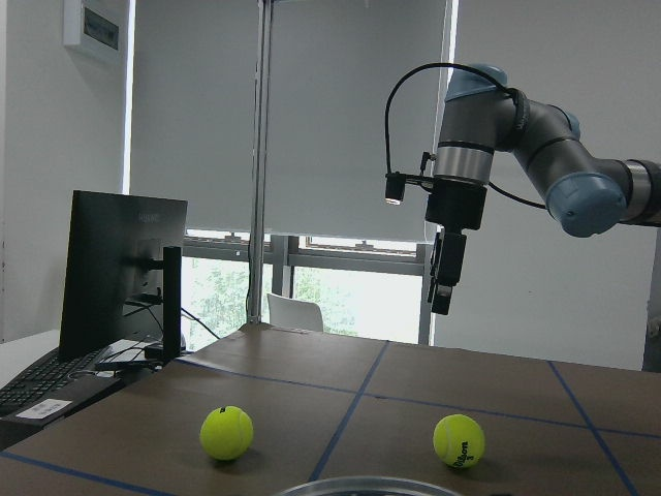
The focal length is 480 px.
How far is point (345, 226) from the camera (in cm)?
246.3
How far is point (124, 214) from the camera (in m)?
1.00
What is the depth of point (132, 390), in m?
0.84
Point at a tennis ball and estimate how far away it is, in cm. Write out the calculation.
Position in the image: (225, 433)
Edges: (199, 433), (252, 433)
Size in pixels = 252 − 199 = 53 px
True size ≈ 6.8 cm
Distance from the camera = focal length × true size ÷ size in pixels = 480 × 6.8 ÷ 53 = 61.6 cm
